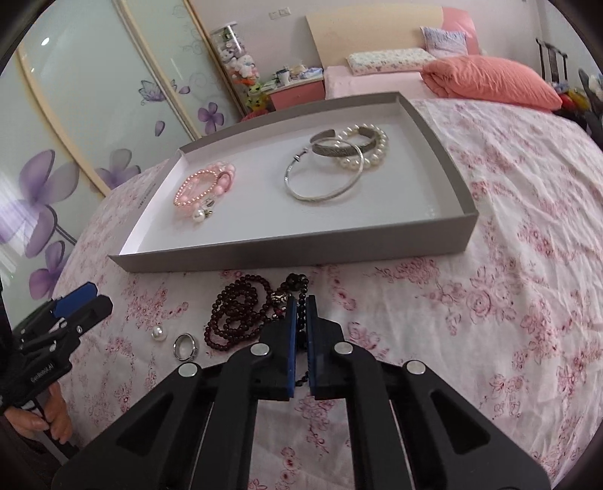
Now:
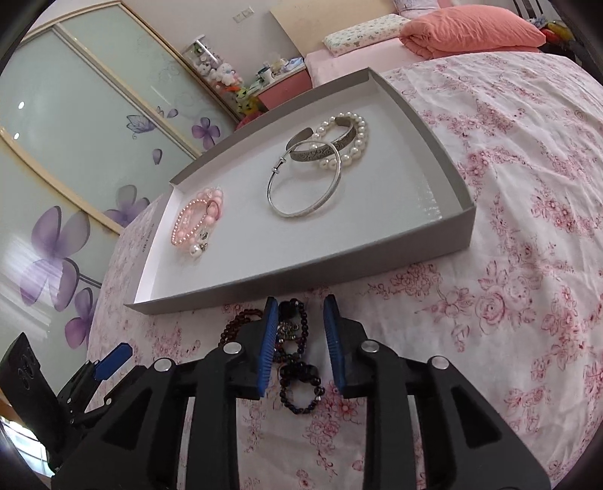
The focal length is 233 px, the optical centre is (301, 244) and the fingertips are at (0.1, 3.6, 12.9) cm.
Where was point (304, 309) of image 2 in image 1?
[309, 285]
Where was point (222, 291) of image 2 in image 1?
[224, 254]
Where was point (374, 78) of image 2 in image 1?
[400, 102]
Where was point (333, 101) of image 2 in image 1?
[357, 113]
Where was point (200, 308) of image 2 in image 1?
[194, 271]
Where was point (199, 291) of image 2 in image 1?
[197, 247]
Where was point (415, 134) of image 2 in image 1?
[430, 155]
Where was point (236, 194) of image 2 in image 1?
[250, 172]
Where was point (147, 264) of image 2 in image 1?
[141, 220]
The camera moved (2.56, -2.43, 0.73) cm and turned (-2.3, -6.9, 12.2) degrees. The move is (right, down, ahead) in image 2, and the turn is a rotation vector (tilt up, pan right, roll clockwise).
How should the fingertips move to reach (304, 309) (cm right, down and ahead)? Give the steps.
Match in image 1: (309, 285)
Lens distortion: small
With the camera's turn undone = (309, 285) rotated by (2.3, 6.9, -12.2) degrees = (345, 270)
Shift in x = 345 - 304 = 41 px
Pixels from centre = 345 - 301 = 44 px
Depth = (focal length * move right - pixels from centre * move ahead) / shift = (233 * 2.56 - 44 * 0.73) / 41 = (596.48 - 32.12) / 41 = 564.36 / 41 = 13.8 cm
Right of the camera = (x - centre x) * depth / focal length = (304 - 301) * 13.8 / 233 = 0.2 cm
Down from the camera = (y - centre y) * depth / focal length = (309 - 244) * 13.8 / 233 = 3.8 cm
From the fingertips = (right, down, depth) - fingertips = (0.2, 3.8, 13.8) - (0.1, 3.6, 12.9) = (0.1, 0.2, 0.9) cm
If I closed now, would that point be between the fingertips? maybe
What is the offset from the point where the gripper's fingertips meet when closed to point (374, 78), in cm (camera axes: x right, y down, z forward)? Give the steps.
Match in image 1: (400, 102)
Lens distortion: large, but it mostly cancels out here
With the camera's turn undone = (400, 102) rotated by (2.3, 6.9, -12.2) degrees = (401, 58)
Shift in x = 401 - 374 = 27 px
Pixels from centre = 401 - 301 = 100 px
Depth = (focal length * move right - pixels from centre * move ahead) / shift = (233 * 2.56 - 100 * 0.73) / 27 = (596.48 - 73) / 27 = 523.48 / 27 = 19.4 cm
Right of the camera ≈ 7.9 cm
Down from the camera ≈ -17.8 cm
From the fingertips = (right, down, depth) - fingertips = (7.9, -17.8, 19.4) - (0.1, 3.6, 12.9) = (7.8, -21.4, 6.5) cm
If I closed now, would that point be between the fingertips? no
